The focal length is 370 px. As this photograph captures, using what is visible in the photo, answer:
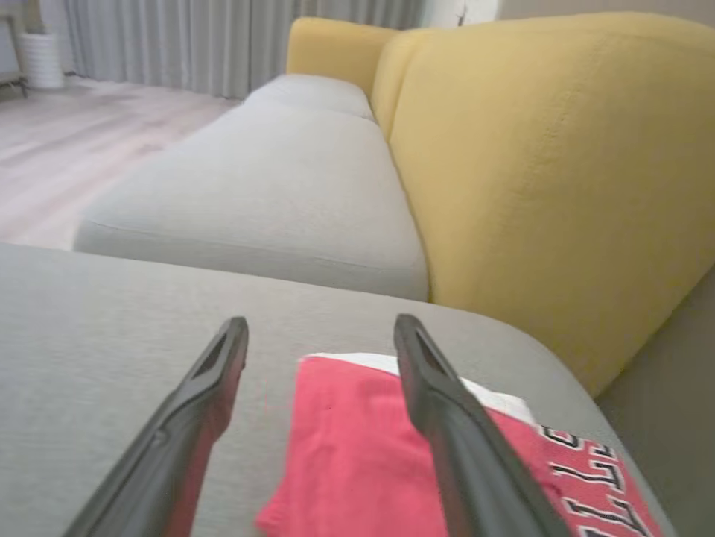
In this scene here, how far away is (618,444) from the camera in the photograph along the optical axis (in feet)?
1.073

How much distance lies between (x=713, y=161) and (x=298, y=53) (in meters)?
2.540

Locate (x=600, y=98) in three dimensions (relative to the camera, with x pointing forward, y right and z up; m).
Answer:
(0.409, 0.246, 0.172)

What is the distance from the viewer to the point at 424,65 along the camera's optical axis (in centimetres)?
110.2

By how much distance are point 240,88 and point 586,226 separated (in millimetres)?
3471

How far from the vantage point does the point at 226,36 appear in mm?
3071

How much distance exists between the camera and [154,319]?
294mm

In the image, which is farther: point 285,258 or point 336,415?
point 285,258

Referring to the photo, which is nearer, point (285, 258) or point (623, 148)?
point (623, 148)

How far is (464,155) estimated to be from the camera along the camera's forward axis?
60.1 cm

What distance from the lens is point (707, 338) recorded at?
20.13 inches

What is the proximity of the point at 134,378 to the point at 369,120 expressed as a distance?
1.336m

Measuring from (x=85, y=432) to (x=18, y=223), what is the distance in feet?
4.097

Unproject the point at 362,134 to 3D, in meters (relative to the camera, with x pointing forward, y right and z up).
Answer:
(1.155, 0.011, 0.402)

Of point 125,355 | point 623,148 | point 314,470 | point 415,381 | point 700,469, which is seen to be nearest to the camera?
point 415,381

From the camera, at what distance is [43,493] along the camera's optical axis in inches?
6.46

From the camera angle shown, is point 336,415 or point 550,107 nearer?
point 336,415

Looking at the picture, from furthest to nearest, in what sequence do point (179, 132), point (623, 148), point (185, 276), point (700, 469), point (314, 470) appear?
point (179, 132) → point (700, 469) → point (623, 148) → point (185, 276) → point (314, 470)

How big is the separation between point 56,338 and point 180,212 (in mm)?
320

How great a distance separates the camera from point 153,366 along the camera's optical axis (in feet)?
0.819

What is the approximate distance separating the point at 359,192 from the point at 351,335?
42.1 cm

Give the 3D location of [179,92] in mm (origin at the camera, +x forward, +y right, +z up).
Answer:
(3161, -1553, 1538)

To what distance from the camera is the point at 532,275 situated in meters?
0.497
